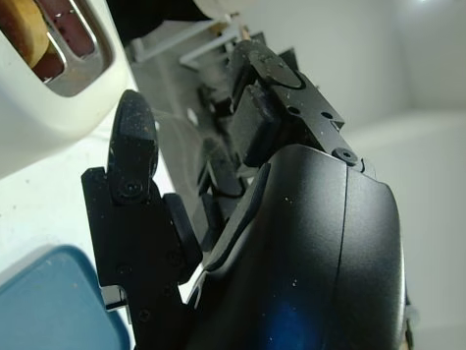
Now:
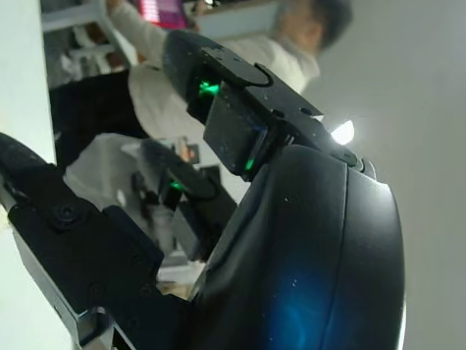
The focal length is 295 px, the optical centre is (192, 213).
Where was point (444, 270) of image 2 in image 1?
out of view
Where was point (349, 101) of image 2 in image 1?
out of view
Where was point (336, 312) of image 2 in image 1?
on the gripper
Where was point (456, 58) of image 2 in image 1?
out of view
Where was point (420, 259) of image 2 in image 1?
out of view
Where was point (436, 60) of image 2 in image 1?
out of view
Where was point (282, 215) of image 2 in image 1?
on the gripper
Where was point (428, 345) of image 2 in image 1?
out of view
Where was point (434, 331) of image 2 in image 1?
out of view
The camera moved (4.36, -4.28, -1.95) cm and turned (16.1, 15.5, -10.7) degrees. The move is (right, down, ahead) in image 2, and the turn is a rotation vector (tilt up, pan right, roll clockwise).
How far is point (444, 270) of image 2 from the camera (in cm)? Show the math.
Match in image 1: out of view, so can't triangulate
Depth: about 219.8 cm
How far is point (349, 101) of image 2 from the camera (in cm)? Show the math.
Match in image 1: out of view, so can't triangulate
Depth: about 259.6 cm
